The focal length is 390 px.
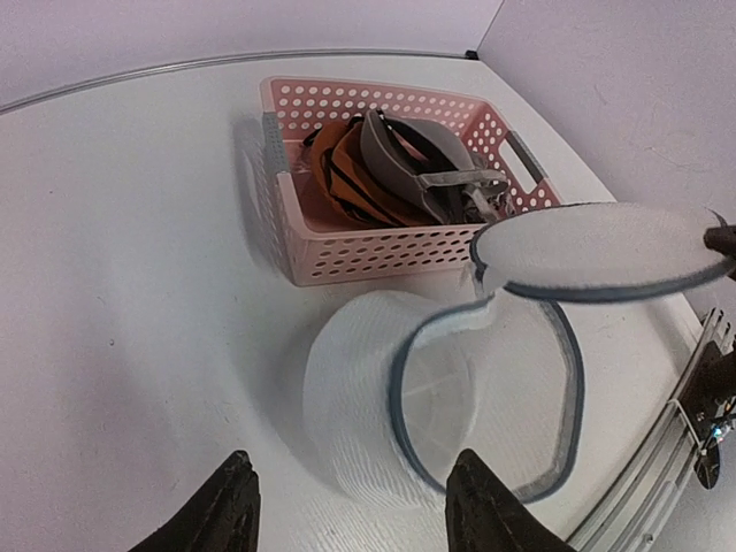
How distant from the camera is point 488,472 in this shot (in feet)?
0.255

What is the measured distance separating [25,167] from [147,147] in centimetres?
15.0

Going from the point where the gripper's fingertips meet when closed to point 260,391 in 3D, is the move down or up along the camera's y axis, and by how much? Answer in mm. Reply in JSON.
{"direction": "down", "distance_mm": 37}

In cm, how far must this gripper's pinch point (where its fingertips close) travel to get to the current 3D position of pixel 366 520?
19.7

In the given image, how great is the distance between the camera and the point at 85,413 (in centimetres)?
22.5

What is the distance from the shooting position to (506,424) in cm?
30.5

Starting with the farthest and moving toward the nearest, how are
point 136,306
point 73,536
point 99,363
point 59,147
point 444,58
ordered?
1. point 444,58
2. point 59,147
3. point 136,306
4. point 99,363
5. point 73,536

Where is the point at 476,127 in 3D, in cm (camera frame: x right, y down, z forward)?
(15.4, -18.6, 47.5)

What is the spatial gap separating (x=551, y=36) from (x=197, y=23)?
2.160 feet

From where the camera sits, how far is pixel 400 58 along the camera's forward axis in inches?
25.08

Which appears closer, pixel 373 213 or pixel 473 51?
pixel 373 213

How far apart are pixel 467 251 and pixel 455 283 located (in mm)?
41

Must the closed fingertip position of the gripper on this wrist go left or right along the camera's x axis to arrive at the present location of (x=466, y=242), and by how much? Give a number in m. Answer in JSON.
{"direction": "right", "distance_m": 0.096}

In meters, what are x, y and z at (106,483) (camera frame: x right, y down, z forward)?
(-0.174, 0.147, 0.204)

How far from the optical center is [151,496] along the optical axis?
211mm

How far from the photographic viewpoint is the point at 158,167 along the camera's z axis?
36.0cm

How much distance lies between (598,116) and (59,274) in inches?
33.26

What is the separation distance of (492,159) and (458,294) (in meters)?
0.197

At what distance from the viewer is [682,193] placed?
0.513 metres

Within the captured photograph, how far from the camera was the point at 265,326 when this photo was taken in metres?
0.305

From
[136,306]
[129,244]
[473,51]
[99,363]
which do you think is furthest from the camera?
[473,51]

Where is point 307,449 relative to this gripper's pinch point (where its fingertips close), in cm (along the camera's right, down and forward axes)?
(-3.6, 7.7, 16.9)

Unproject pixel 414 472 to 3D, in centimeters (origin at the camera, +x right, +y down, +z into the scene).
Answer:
(3.1, 11.0, 19.3)

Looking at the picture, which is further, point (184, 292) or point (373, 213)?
point (373, 213)

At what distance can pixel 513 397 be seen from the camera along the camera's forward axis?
1.034ft

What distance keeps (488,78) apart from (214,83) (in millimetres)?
532

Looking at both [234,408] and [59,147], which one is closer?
[234,408]
